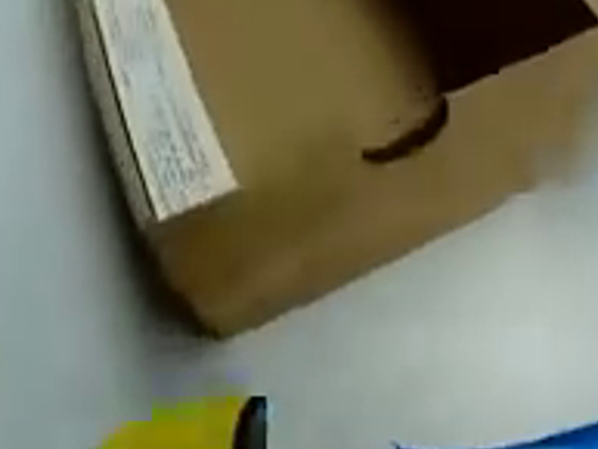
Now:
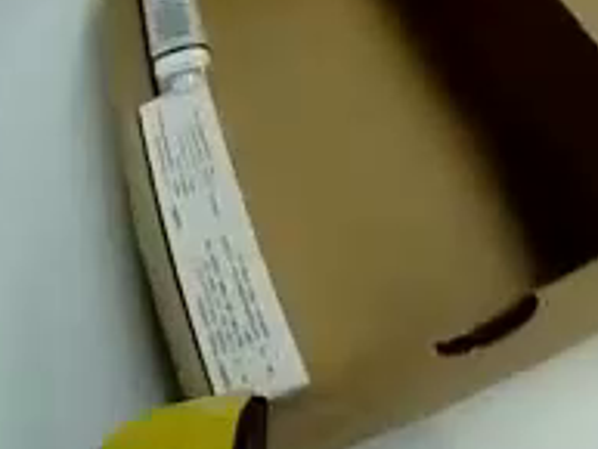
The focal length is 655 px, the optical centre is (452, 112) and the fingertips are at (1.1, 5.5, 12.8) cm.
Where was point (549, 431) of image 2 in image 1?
[488, 281]
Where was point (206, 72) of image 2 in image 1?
out of view
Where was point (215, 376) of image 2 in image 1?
[157, 202]
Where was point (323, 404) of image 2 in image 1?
[259, 235]
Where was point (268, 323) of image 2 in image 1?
[206, 155]
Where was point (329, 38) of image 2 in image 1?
out of view
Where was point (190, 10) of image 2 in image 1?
out of view
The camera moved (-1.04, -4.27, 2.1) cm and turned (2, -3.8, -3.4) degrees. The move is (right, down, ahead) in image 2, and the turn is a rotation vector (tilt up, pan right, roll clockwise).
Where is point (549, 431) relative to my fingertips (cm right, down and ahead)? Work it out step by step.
Same point in image 1: (488, 281)
Lens distortion: too large to triangulate
Depth ≈ 21.7 cm
Right of the camera ≈ 3.6 cm
Down from the camera ≈ 11.7 cm
From the fingertips = (right, down, depth) - fingertips = (3.6, 11.7, 21.7) - (1.1, 5.5, 12.8) = (2.5, 6.2, 8.9) cm
If I closed now, would that point be between the fingertips? no
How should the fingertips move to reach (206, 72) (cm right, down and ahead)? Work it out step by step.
Same point in image 1: out of view, so can't triangulate
Depth ≈ 27.6 cm
Right of the camera ≈ -11.0 cm
Down from the camera ≈ -1.8 cm
From the fingertips = (right, down, depth) - fingertips = (-11.0, -1.8, 27.6) - (1.1, 5.5, 12.8) = (-12.1, -7.3, 14.8) cm
If I closed now, would that point be between the fingertips? no
